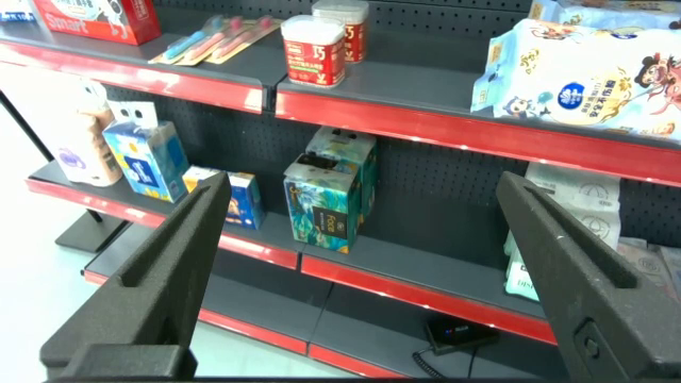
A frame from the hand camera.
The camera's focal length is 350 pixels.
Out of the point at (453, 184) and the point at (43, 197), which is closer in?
the point at (453, 184)

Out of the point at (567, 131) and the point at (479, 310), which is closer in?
the point at (567, 131)

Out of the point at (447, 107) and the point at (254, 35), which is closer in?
the point at (447, 107)

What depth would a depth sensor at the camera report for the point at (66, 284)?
43.6 in

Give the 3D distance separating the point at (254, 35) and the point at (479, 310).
26.2 in

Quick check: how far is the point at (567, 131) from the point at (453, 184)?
17.6 in

